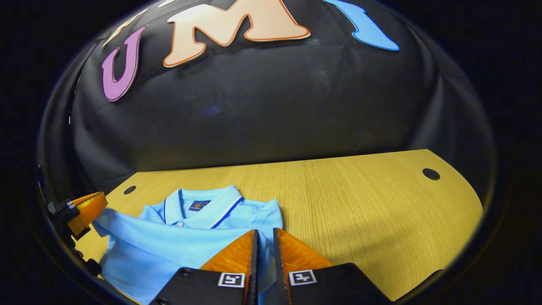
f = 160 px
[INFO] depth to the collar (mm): 234
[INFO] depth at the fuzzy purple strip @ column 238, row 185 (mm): Can't see any fuzzy purple strip
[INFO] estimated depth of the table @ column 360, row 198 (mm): 213
